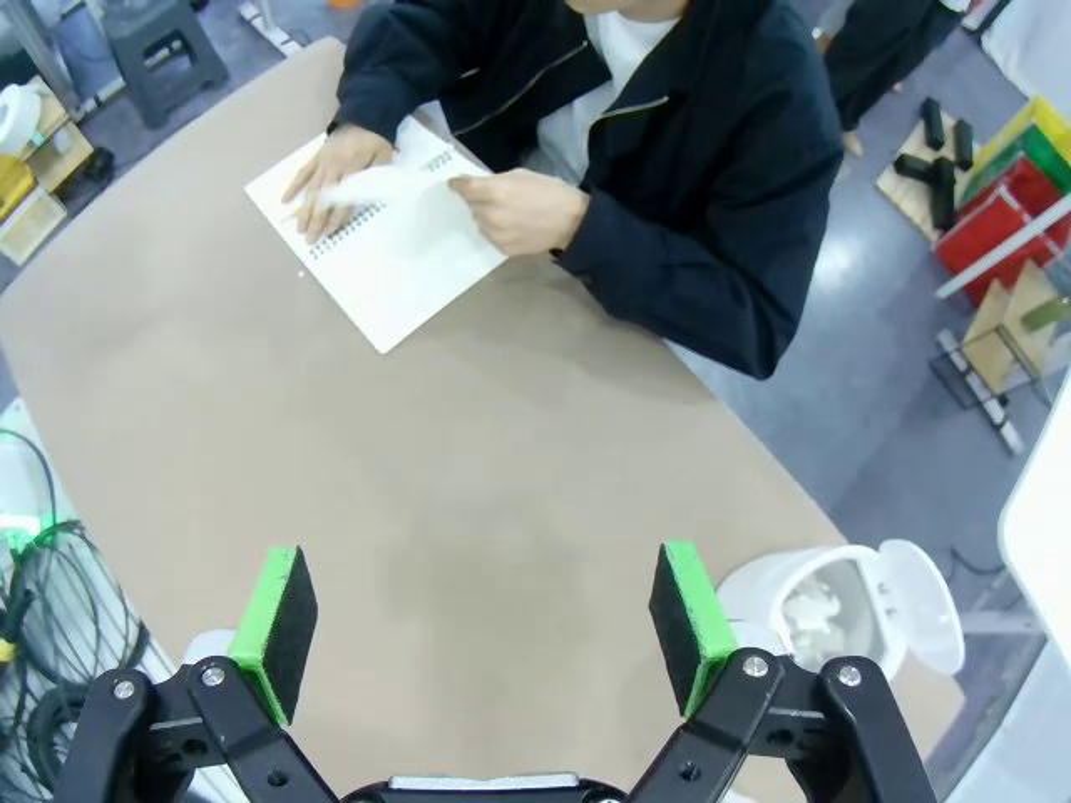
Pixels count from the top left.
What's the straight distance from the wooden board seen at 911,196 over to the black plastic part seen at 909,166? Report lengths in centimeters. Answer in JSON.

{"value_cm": 11.5}

